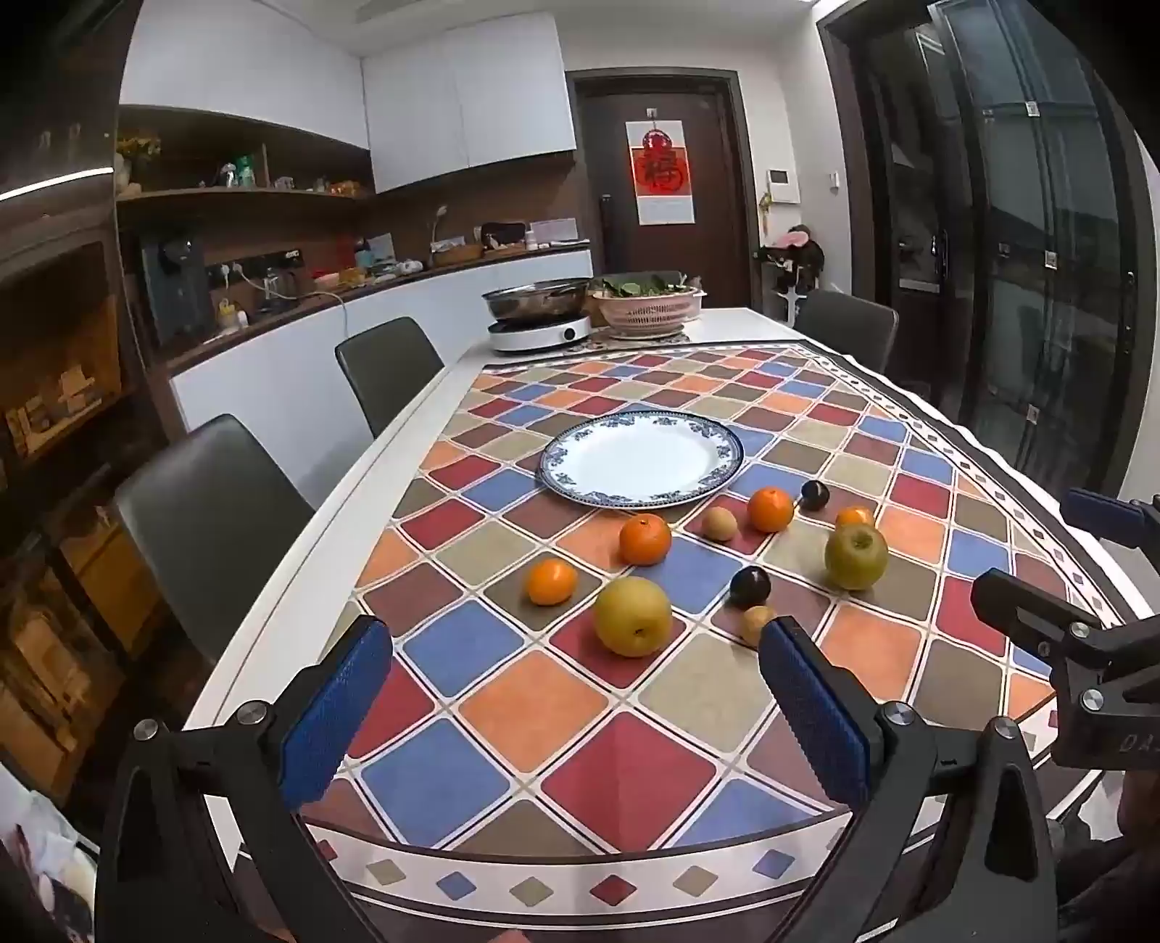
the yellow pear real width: 48mm
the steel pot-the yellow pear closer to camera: the yellow pear
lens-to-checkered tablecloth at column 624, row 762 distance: 204mm
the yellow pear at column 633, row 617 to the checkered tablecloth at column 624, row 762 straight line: 84mm
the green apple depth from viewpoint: 256mm
